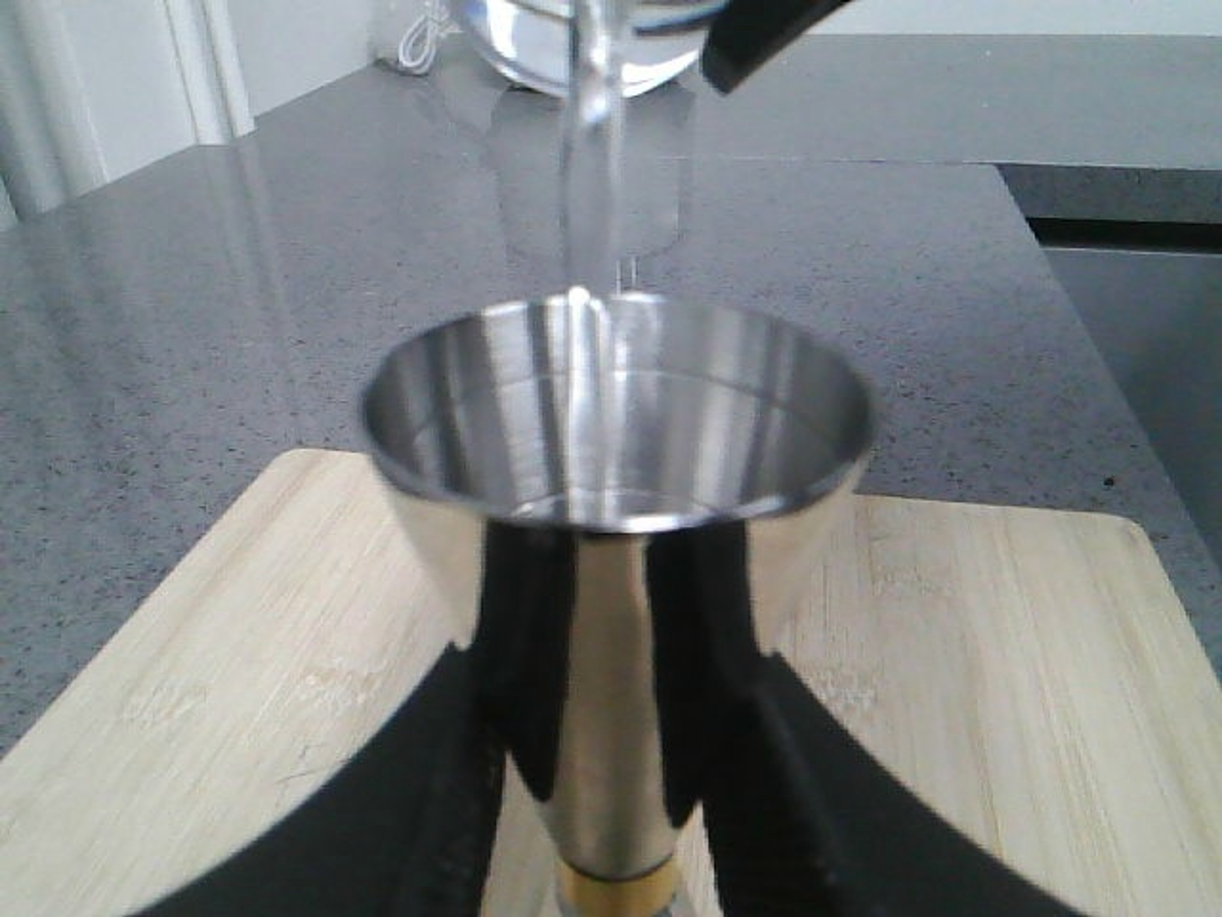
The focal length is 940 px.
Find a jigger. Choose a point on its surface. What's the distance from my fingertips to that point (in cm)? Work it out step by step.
Where the fingertips would meet: at (608, 688), depth ~ 11.6 cm
Jigger: at (621, 472), depth ~ 11.0 cm
Ahead = object depth - fingertip depth = 11.0 - 11.6 = -0.6 cm
Right of the fingertips ~ 0.2 cm
Down from the fingertips ~ -2.7 cm
Distance = sqrt(ahead**2 + right**2 + down**2) = sqrt((-0.6)**2 + 0.2**2 + (-2.7)**2) = 2.8 cm
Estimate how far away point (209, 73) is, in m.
0.767
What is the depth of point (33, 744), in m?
0.220
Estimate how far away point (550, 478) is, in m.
0.109
